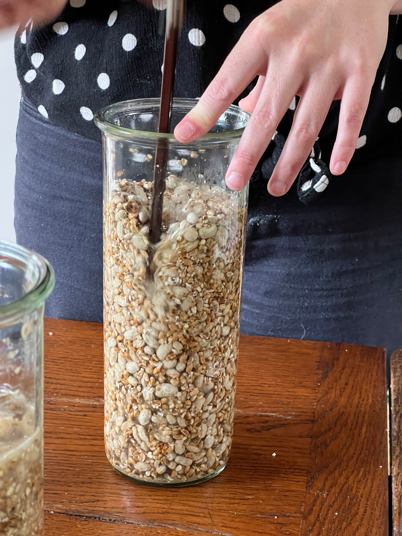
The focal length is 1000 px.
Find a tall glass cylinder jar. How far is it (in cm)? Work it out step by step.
Location: (170, 297)
Endpoints: (170, 485), (175, 102)
Size in pixels = √((175 - 170)² + (485 - 102)²) = 383 px
Real size ≈ 22.3 cm
Distance from the camera = focal length · real size / size in pixels = 1000 · 22.3 / 383 = 58.2 cm
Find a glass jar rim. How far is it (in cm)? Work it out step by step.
Location: (161, 135)
Endpoints: (94, 117), (245, 127)
Size in pixels = √((245 - 94)² + (127 - 117)²) = 151 px
Real size ≈ 8.6 cm
Distance from the camera = focal length · real size / size in pixels = 1000 · 8.6 / 151 = 57.0 cm
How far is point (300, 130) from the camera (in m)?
0.568
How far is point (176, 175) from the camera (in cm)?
57.0
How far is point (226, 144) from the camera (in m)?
0.571
